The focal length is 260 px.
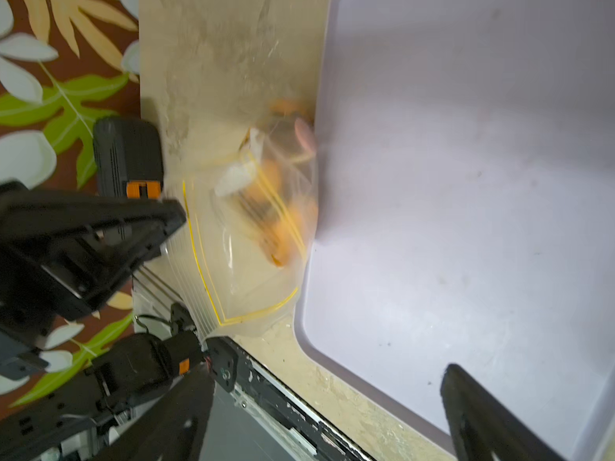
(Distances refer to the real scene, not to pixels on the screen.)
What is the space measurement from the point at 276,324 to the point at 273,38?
334 mm

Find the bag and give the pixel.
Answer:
(252, 223)

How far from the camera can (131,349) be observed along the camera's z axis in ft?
1.34

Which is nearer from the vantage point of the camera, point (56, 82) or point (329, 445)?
point (329, 445)

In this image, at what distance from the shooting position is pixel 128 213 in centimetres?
16.8

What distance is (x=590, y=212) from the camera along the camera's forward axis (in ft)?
0.52

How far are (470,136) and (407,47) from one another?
0.291 ft

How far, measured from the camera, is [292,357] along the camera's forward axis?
14.09 inches

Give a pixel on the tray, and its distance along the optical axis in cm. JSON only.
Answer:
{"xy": [521, 199], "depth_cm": 17.9}

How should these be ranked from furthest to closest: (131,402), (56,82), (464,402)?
(56,82)
(131,402)
(464,402)

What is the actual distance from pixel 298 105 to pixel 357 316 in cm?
22.7

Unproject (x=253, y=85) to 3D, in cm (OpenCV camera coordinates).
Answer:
(-6.8, -17.2, 34.0)

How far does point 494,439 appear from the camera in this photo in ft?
0.21

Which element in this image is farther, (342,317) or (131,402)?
(131,402)

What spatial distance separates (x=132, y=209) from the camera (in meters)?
0.17

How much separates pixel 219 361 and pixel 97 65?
0.56 m

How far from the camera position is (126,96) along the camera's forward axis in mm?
576

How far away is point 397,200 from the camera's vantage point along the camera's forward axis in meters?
0.24

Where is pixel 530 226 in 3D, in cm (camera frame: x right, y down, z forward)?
(15.9, -0.3, 17.7)
